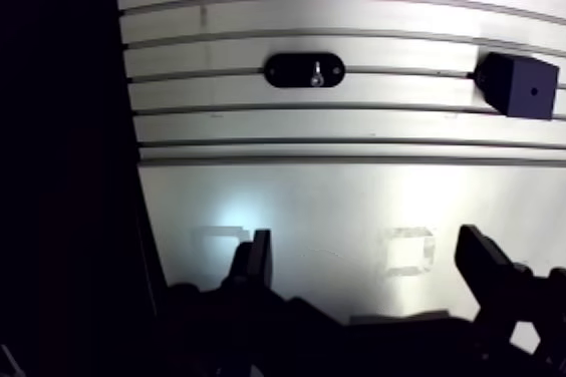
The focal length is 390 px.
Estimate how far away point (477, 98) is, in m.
0.492
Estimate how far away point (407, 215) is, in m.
0.574
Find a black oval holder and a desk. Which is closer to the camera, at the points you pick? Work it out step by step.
Black oval holder: pixel (286, 71), depth ~ 47.5 cm
Desk: pixel (376, 201), depth ~ 56.4 cm
Depths: 47.5 < 56.4
Closer: black oval holder
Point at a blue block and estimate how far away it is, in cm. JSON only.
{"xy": [518, 85], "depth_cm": 41.0}
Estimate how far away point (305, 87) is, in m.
0.484
